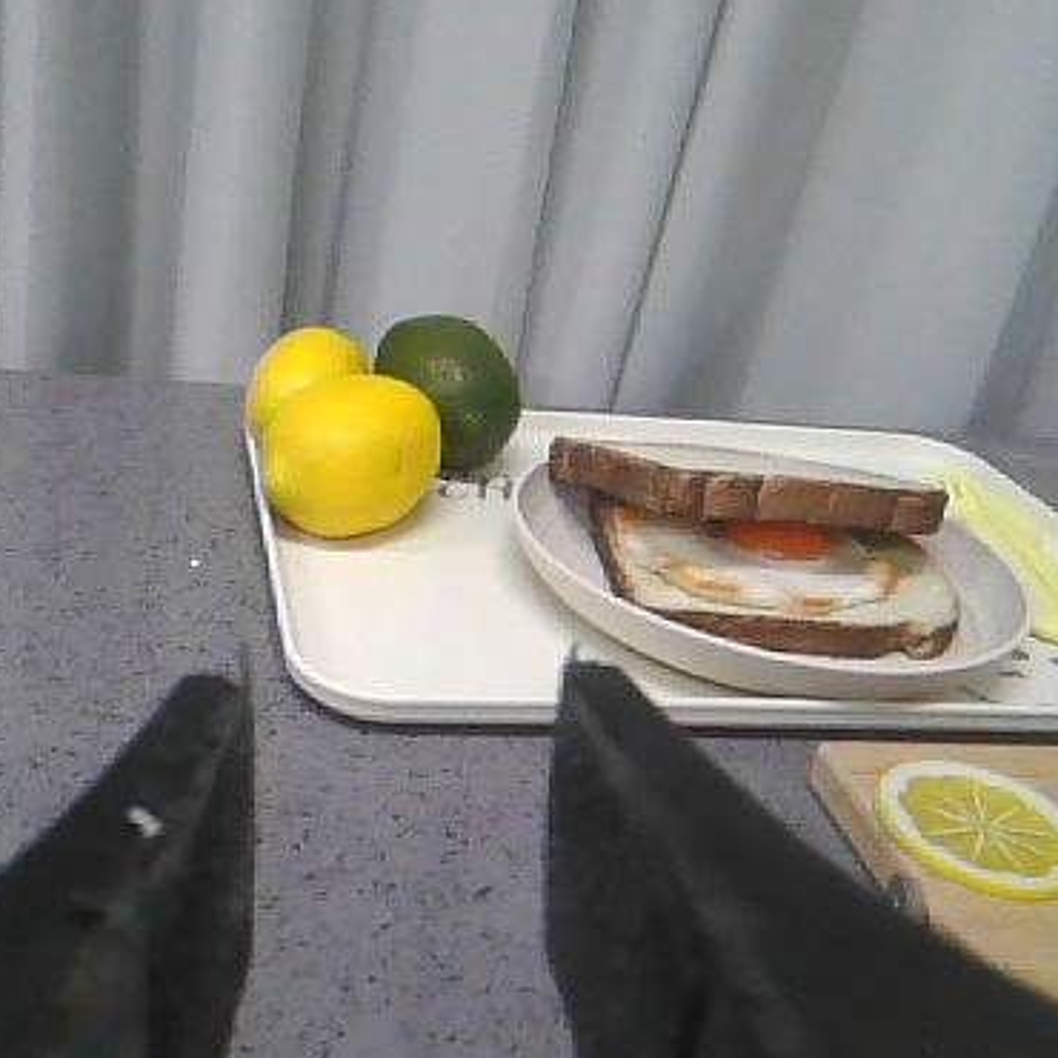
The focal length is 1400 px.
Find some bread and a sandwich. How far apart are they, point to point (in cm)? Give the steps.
Bread: pixel (710, 481), depth: about 50.9 cm
Sandwich: pixel (759, 550), depth: about 53.5 cm
Gap in the image plane: about 3.6 cm
Depth gap = 53.5 - 50.9 = 2.6 cm
Straight-line distance = sqrt(gap in the image plane^2 + depth gap^2) = sqrt(3.6^2 + 2.6^2) = 4.4 cm
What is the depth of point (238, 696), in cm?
11.2
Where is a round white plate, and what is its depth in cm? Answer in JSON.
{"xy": [550, 510], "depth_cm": 58.8}
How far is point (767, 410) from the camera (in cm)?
84.0
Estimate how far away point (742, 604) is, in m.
0.501
